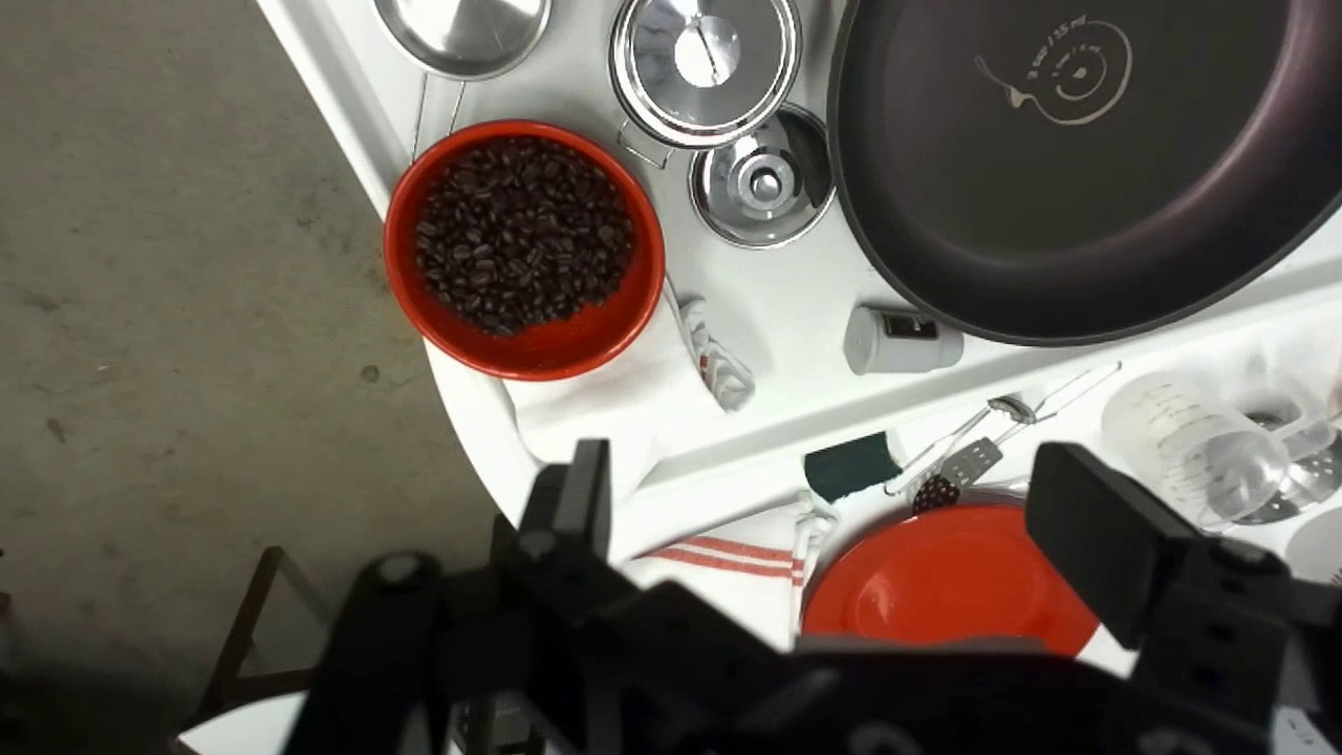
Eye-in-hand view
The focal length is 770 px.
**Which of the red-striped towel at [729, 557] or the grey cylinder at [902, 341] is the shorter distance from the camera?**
the grey cylinder

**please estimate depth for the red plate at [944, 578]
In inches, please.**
around 25.3 inches

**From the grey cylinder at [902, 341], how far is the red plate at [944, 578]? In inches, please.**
around 9.9 inches

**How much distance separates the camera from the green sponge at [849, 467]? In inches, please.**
around 22.5 inches

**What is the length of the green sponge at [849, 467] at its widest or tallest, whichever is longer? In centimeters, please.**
around 6.4 centimeters

